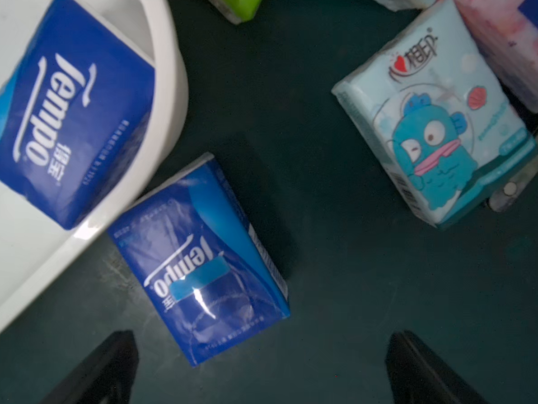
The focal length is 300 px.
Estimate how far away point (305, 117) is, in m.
0.155
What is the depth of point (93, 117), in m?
0.105
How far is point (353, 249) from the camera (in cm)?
16.2
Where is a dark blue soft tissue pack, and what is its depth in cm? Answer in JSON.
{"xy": [58, 134], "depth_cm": 10.6}
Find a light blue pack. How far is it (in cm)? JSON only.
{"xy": [425, 103], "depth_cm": 12.1}
